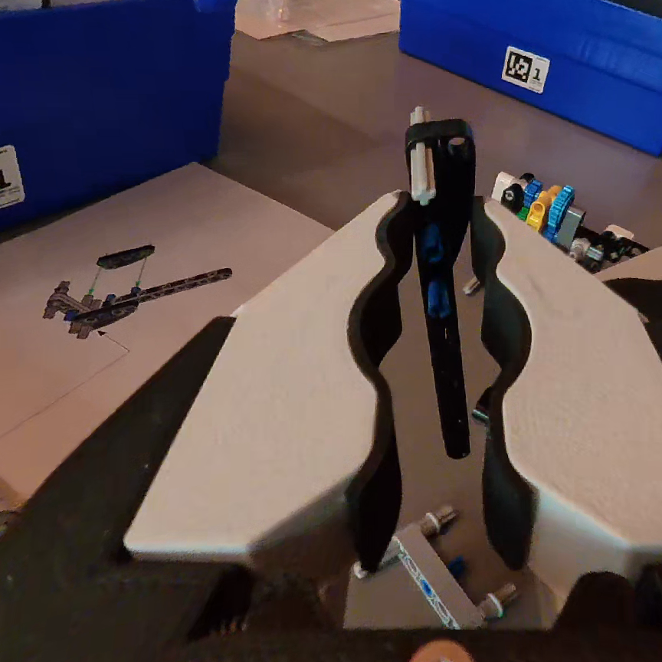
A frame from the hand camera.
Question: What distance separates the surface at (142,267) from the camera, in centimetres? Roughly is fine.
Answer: 30

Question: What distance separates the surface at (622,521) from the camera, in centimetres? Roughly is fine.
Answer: 6

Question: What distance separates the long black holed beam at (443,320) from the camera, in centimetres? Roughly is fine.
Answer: 15

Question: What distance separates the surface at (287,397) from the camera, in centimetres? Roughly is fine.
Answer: 9

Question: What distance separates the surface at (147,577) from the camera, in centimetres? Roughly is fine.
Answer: 7

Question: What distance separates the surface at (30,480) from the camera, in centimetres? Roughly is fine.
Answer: 23

